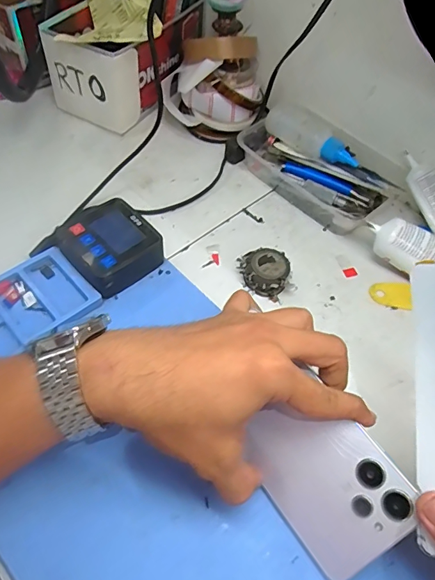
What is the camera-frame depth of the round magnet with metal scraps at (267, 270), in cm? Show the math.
Opposite edges: (238, 268), (290, 268)
Real span parallel to the image plane ≈ 4.7 cm
Span in the image = 290 - 238 = 52 px
Focal length ≈ 440 px
Distance = focal length × real span / span in the image = 440 × 4.7 / 52 = 39.8 cm
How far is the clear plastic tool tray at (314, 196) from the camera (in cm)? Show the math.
Opposite edges: (238, 135), (394, 216)
Real span parallel to the image plane ≈ 18.6 cm
Span in the image = √((394 - 238)² + (216 - 135)²) = 176 px
Distance = focal length × real span / span in the image = 440 × 18.6 / 176 = 46.5 cm
